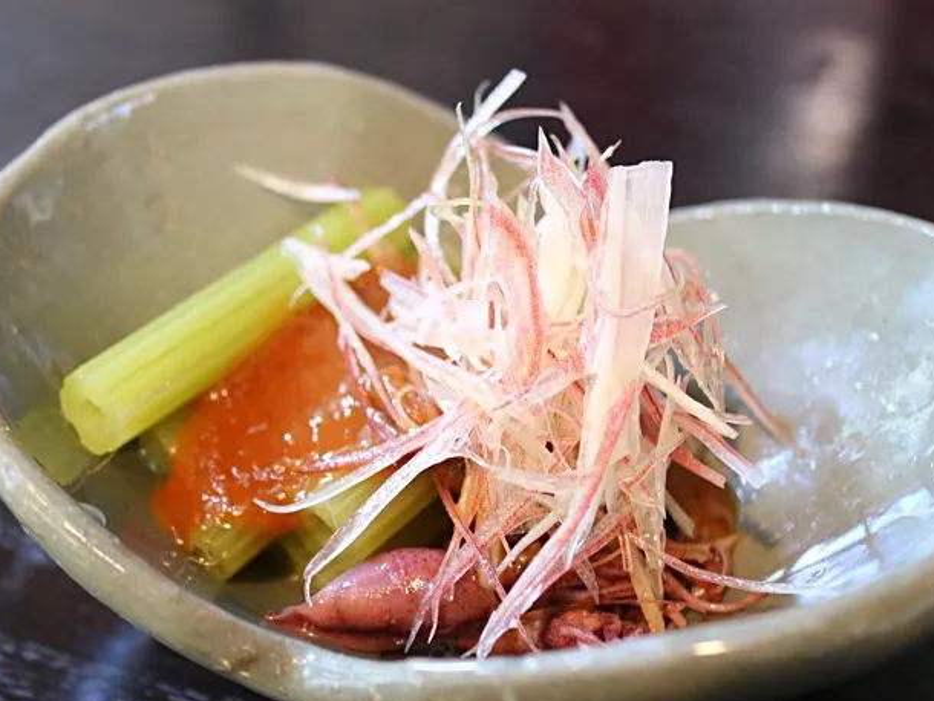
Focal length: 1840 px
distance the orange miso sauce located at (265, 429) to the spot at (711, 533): 5.2 centimeters
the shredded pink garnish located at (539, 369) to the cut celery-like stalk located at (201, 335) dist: 4.2 centimeters
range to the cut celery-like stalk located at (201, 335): 21.7 centimeters
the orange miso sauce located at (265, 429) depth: 21.2 centimeters
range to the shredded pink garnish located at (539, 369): 20.0 centimeters
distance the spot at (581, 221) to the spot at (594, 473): 2.9 centimeters
